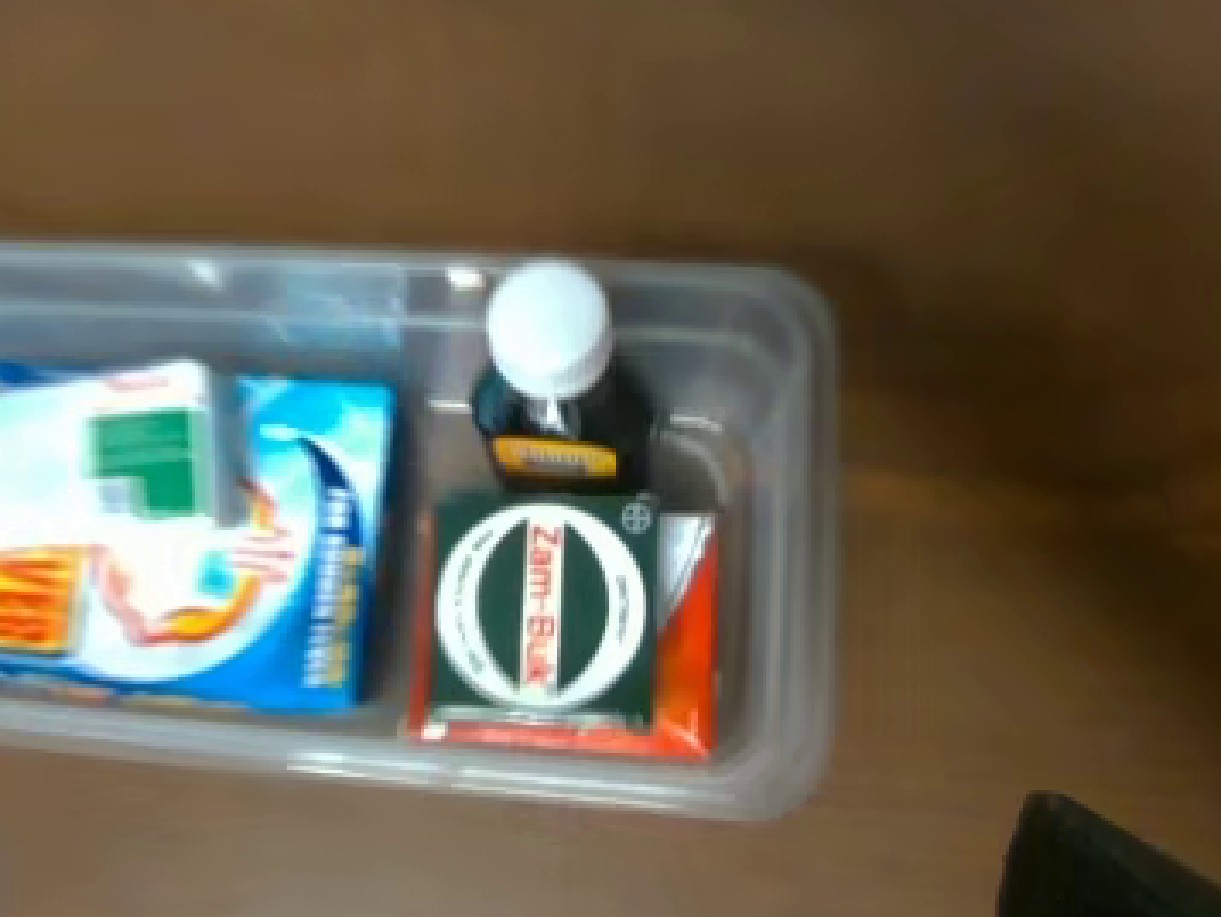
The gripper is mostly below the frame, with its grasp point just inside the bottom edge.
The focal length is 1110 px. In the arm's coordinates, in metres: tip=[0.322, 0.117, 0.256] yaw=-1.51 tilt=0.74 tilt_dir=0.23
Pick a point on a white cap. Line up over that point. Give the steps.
White cap: at (548, 319)
Where the gripper would land: (629, 835)
Error right in the picture ≈ -0.011 m
Error up in the picture ≈ 0.124 m
Picture right, in the arm's axes = (cos(yaw), sin(yaw)) = (cos(-1.51), sin(-1.51)) = (0.061, -0.998)
Picture up, in the arm's axes = (-sin(yaw), cos(yaw)) = (0.998, 0.061)
Move = error right · picture right + error up · picture up = -0.011 · (0.061, -0.998) + 0.124 · (0.998, 0.061) = (0.123, 0.019) m
New position = tip + move = (0.322, 0.117) + (0.123, 0.019) = (0.445, 0.136) m
Length of the move = √(0.123² + 0.019²) = 0.124 m
Lined up to begin with (within 0.02 m)? 0.124 ≥ 0.02, so no
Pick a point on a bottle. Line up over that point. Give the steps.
Bottle: at (562, 405)
Where the gripper would land: (629, 835)
Error right in the picture ≈ -0.011 m
Error up in the picture ≈ 0.110 m
Picture right, in the arm's axes = (cos(yaw), sin(yaw)) = (cos(-1.51), sin(-1.51)) = (0.061, -0.998)
Picture up, in the arm's axes = (-sin(yaw), cos(yaw)) = (0.998, 0.061)
Move = error right · picture right + error up · picture up = -0.011 · (0.061, -0.998) + 0.110 · (0.998, 0.061) = (0.109, 0.018) m
New position = tip + move = (0.322, 0.117) + (0.109, 0.018) = (0.431, 0.135) m
Length of the move = √(0.109² + 0.018²) = 0.110 m
Lined up to begin with (within 0.02 m)? 0.110 ≥ 0.02, so no
